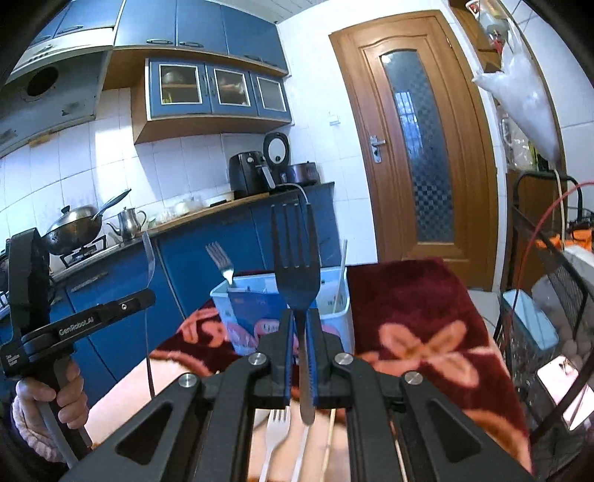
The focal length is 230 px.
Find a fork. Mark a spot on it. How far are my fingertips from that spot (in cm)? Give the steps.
Where the fingertips would meet: at (299, 320), depth ~ 12.9 cm
Fork: at (215, 251), depth ~ 34.4 cm
Ahead = object depth - fingertip depth = 34.4 - 12.9 = 21.5 cm
Right of the fingertips ~ -13.1 cm
Down from the fingertips ~ -4.5 cm
Total distance = sqrt(ahead**2 + right**2 + down**2) = sqrt(21.5**2 + (-13.1)**2 + (-4.5)**2) = 25.6 cm
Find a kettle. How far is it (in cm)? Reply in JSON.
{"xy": [130, 226], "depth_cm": 89.8}
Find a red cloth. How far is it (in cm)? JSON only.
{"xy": [415, 317], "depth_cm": 31.7}
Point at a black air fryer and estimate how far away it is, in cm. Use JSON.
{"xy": [250, 178], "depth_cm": 123.6}
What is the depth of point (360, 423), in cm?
5.0
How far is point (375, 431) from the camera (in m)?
0.046
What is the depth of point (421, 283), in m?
0.400
